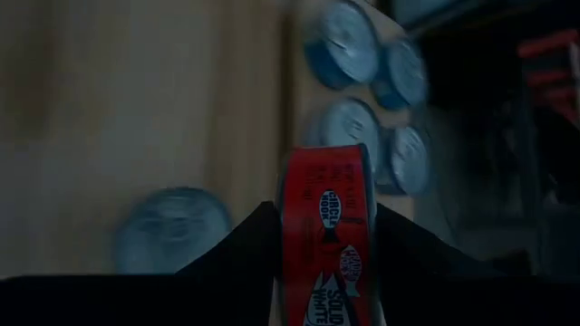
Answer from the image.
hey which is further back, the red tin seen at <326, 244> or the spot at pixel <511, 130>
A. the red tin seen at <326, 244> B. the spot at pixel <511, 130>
B
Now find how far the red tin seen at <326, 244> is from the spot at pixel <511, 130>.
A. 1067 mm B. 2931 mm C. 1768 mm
B
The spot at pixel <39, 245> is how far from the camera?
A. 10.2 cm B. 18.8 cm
B
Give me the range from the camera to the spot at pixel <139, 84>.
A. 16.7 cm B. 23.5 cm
B
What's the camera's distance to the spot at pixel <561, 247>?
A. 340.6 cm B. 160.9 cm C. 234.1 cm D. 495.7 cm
C
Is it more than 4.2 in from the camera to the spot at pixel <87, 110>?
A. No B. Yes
B
